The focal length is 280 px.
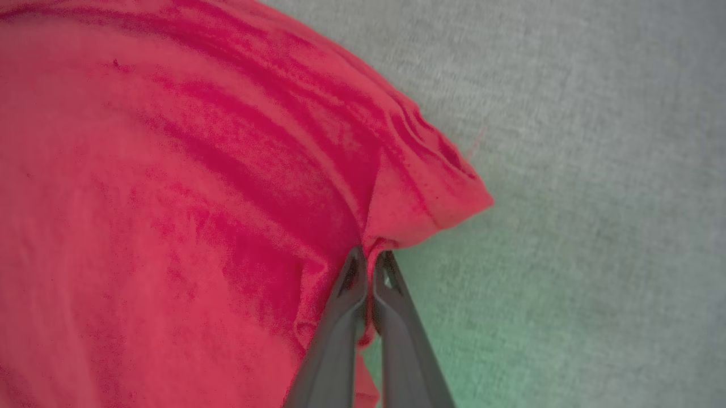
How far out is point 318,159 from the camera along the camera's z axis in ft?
0.355

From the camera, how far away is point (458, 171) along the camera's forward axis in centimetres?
9.9

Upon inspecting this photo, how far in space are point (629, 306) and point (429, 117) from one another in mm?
103

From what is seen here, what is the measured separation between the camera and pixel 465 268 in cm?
10.5

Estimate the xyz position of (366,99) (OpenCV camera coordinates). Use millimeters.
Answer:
(1, -46, 101)

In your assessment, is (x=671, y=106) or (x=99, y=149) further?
(x=99, y=149)

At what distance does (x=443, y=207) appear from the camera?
0.330 feet

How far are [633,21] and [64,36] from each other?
0.781 feet

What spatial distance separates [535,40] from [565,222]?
6.9cm

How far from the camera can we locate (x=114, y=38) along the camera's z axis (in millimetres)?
116

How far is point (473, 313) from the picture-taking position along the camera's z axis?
10.6cm

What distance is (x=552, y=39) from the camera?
0.101 meters

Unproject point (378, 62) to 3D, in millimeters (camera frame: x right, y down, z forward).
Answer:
(6, -62, 106)

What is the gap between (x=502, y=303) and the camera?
0.344 feet

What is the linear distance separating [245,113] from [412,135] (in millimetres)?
67

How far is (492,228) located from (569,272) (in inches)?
1.28

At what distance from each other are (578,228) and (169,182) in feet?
0.530

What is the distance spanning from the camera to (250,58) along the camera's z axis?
4.27 inches

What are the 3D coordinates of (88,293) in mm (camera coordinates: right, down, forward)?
(-121, 29, 120)
